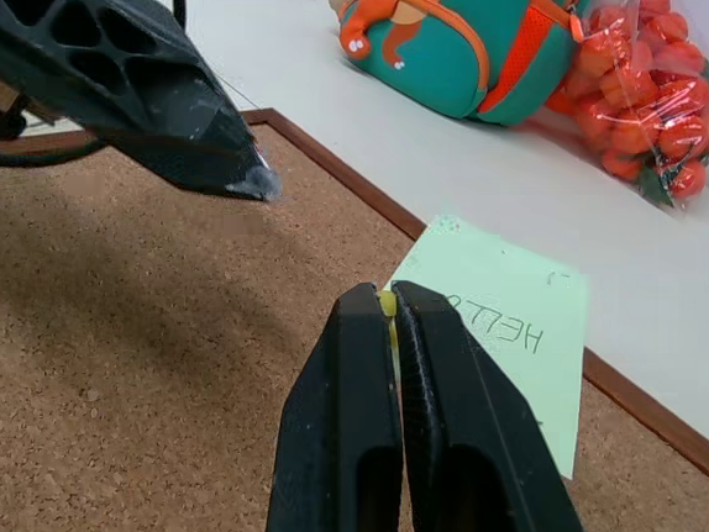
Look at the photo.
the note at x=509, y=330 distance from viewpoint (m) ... 0.154
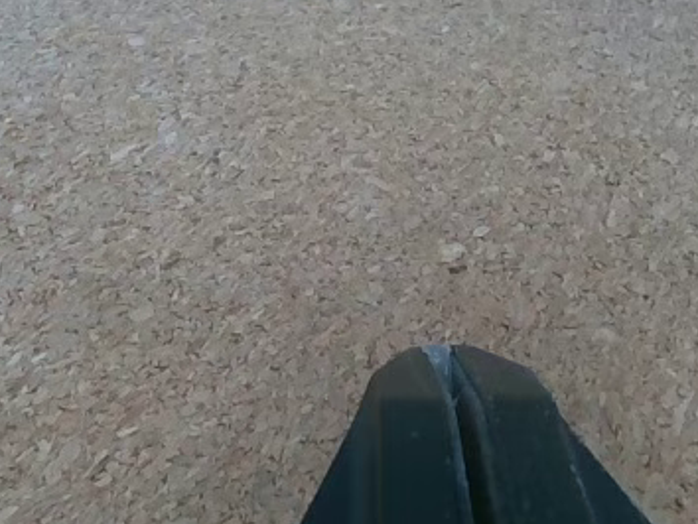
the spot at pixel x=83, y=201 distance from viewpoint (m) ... 0.132
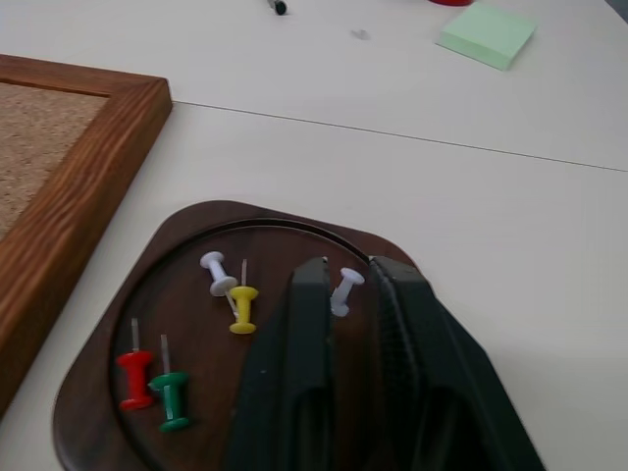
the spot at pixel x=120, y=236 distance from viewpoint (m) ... 0.146
